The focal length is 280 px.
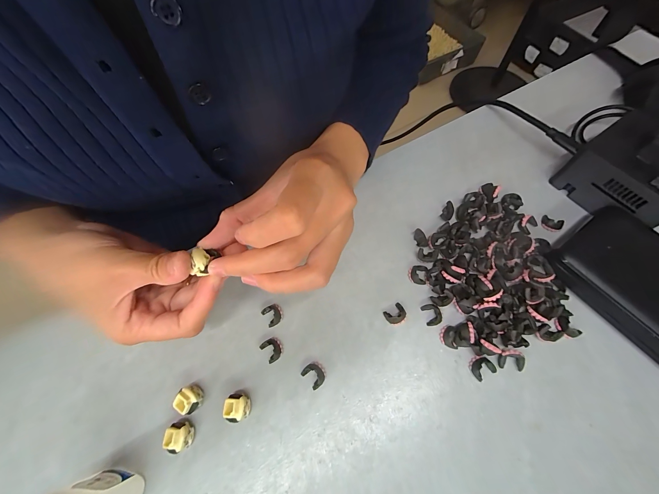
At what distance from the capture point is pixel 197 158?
0.177 metres

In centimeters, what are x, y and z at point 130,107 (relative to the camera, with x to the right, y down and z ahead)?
(-10.4, -7.3, 14.8)

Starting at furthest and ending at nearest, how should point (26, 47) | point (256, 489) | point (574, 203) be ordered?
point (574, 203) → point (256, 489) → point (26, 47)

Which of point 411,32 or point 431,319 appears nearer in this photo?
point 431,319

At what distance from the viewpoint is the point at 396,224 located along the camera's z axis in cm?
25.0

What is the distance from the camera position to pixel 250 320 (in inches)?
8.61

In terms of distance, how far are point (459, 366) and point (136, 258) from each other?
22.0cm

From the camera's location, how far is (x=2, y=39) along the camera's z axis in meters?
0.116

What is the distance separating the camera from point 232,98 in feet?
0.554

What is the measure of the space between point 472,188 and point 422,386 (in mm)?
180

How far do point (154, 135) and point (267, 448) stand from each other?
0.204 metres

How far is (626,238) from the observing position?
0.221 metres

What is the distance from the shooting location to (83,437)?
18.9cm

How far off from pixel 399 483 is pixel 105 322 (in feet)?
0.677

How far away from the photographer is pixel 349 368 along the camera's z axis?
202 millimetres

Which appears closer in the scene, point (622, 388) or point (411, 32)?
point (622, 388)

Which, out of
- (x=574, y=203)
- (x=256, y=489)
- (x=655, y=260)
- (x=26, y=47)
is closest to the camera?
(x=26, y=47)

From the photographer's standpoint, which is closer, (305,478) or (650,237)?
(305,478)

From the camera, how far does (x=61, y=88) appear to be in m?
0.135

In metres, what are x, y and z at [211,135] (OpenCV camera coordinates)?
(-0.075, -0.070, 0.178)

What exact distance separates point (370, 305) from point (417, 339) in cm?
4.2

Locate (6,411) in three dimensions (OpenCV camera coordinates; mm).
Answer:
(-230, 117, 200)

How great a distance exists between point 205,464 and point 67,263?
5.93 inches
